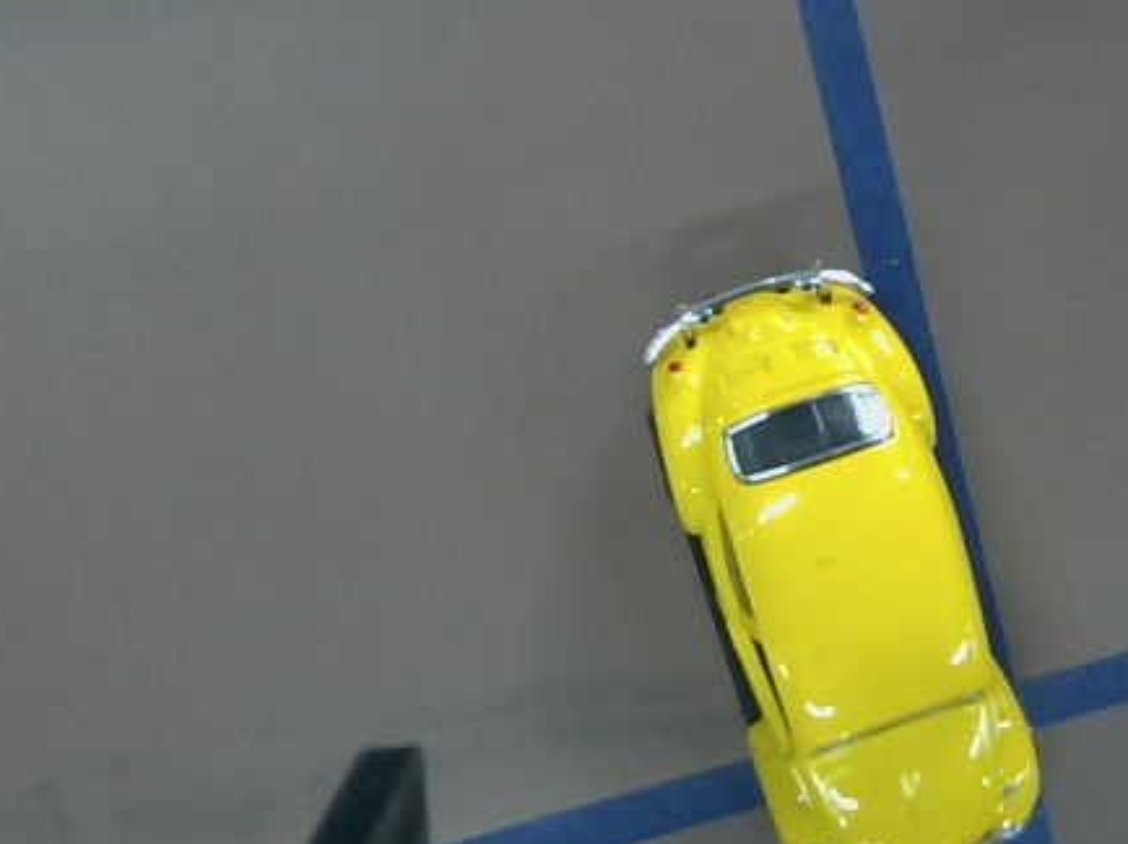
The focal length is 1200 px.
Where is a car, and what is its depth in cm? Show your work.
Location: (791, 411)
Edge pixels: (715, 616), (963, 539)
Span in pixels = √((963 - 715)² + (616 - 539)²) = 260 px
Physical span ≈ 4.3 cm
Depth = focal length × physical span / span in pixels = 1200 × 4.3 / 260 = 19.8 cm
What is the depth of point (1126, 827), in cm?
23.6
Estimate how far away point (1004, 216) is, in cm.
22.1
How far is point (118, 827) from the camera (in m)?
0.217
